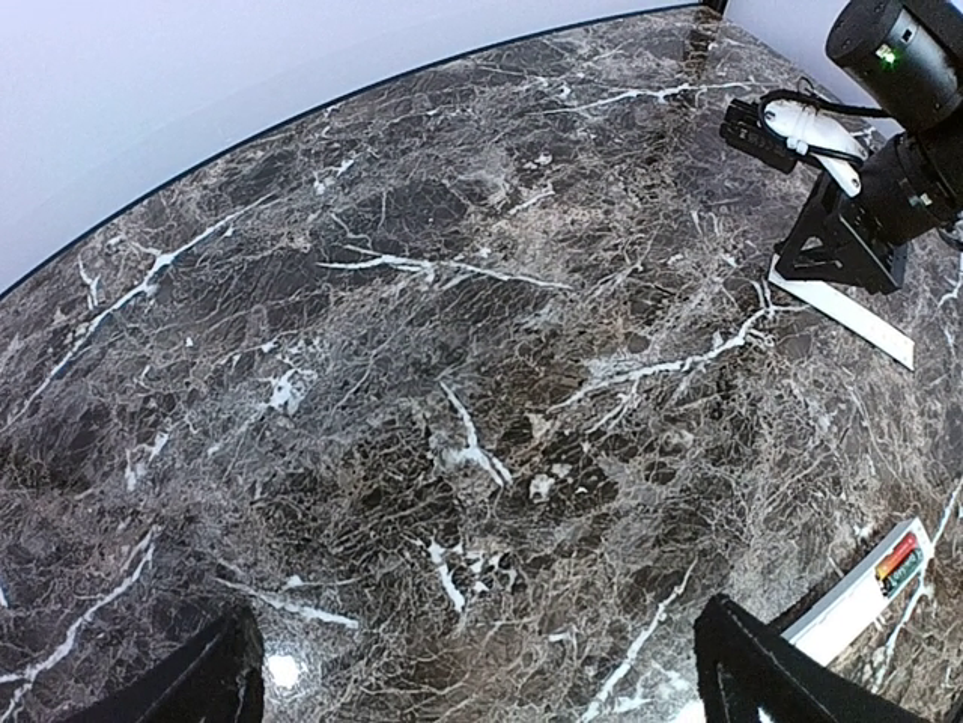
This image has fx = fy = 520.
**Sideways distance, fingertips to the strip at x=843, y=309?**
28.8cm right.

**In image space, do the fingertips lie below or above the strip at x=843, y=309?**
Below.

